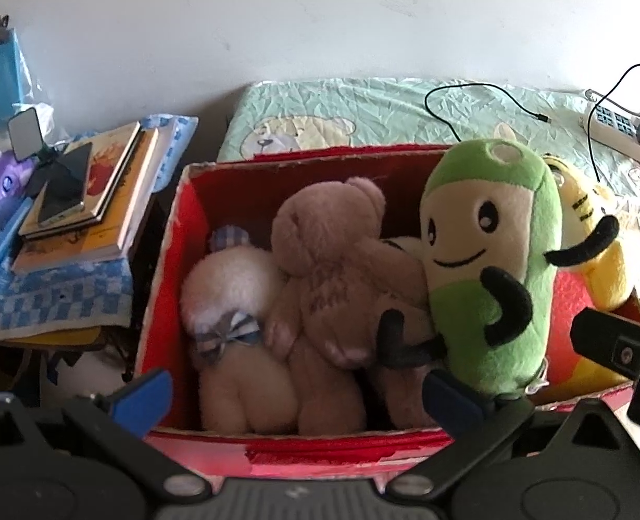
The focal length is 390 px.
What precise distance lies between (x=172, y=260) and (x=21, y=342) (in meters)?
0.30

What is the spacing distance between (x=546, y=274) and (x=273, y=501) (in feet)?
0.50

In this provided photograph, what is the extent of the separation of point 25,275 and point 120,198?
16.3cm

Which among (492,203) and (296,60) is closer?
(492,203)

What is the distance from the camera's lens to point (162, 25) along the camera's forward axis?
0.52 meters

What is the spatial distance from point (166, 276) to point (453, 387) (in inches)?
6.59

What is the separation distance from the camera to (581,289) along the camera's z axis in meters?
0.19

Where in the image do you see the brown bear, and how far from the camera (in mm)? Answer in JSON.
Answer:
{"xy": [330, 265], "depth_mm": 205}

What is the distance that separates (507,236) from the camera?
155 millimetres

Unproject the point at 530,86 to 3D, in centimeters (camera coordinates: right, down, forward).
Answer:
(39.8, -32.9, 60.0)

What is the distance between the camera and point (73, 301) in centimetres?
36.8

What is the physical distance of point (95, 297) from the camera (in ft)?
1.21

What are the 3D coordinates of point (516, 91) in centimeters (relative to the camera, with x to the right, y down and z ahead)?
(35.2, -30.3, 58.3)

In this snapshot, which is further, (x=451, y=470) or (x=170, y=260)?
(x=170, y=260)

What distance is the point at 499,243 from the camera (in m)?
0.16

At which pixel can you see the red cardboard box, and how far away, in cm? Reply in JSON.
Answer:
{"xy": [313, 453], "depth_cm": 15.3}

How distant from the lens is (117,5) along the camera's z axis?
48.0 centimetres

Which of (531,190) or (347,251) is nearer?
(531,190)

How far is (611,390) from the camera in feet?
0.49
